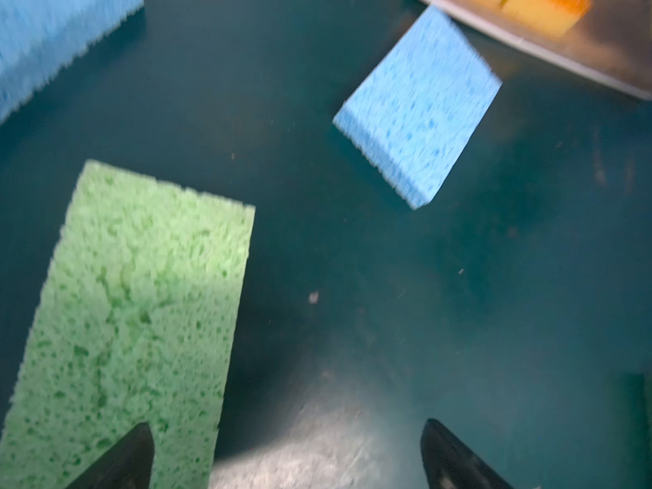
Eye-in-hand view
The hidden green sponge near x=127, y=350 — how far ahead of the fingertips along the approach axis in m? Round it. around 0.02 m
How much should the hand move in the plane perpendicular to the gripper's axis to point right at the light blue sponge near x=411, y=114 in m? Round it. 0.08 m to the right, 0.09 m up
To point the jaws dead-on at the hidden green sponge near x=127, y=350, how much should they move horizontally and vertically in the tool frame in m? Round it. 0.06 m to the left, 0.02 m up
